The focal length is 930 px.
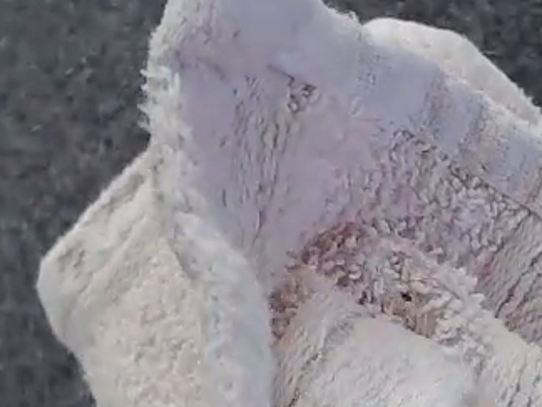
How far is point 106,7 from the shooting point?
9.47 inches

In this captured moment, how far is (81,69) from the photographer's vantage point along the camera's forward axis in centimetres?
23.6

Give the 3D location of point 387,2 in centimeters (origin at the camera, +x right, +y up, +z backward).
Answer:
(2.6, 4.5, -20.2)

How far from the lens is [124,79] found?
0.228 meters

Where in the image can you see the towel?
[442, 188]

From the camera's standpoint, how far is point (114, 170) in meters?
0.219

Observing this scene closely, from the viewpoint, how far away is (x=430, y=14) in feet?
0.643

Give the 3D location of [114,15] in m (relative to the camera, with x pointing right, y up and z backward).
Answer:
(-0.042, 0.050, -0.238)

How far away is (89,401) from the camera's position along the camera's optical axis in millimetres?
201

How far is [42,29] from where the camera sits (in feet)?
0.818

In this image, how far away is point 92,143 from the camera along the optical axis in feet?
0.740
